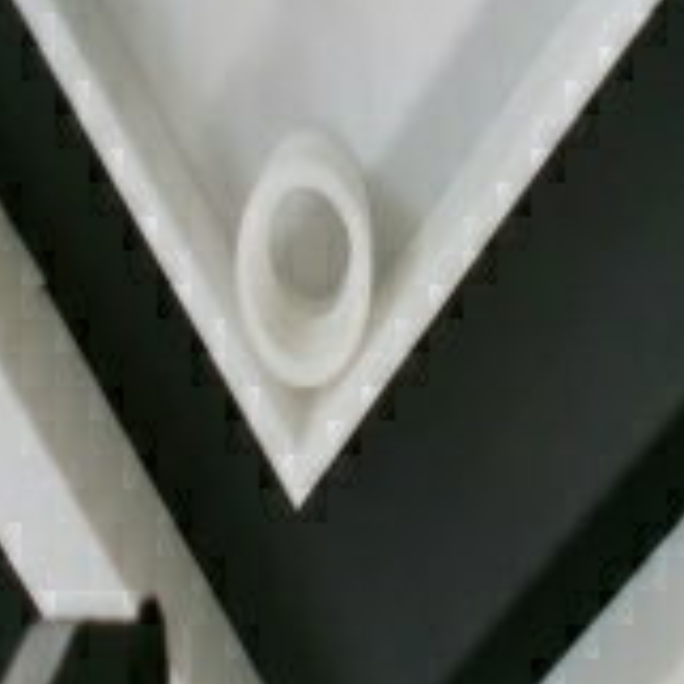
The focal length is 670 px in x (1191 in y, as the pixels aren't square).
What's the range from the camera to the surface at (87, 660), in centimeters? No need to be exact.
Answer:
About 8 cm from the camera.
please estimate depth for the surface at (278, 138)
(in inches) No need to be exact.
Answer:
It's roughly 7 in from the lens.
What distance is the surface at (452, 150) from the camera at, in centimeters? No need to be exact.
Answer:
18 cm, roughly.
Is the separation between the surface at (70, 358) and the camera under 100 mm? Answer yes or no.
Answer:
no
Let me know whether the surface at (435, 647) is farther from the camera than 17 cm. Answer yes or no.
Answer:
yes
